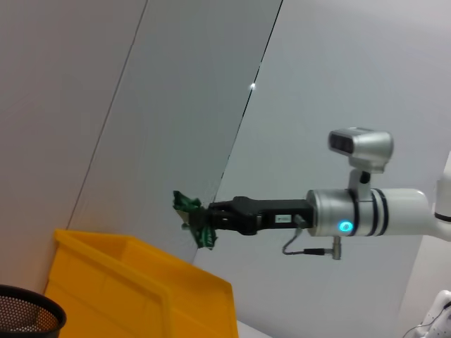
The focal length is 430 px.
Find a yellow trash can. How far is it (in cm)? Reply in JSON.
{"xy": [134, 282], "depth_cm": 45.4}
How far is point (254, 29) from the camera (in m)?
0.839
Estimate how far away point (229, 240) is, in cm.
88.1
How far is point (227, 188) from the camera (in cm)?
89.9
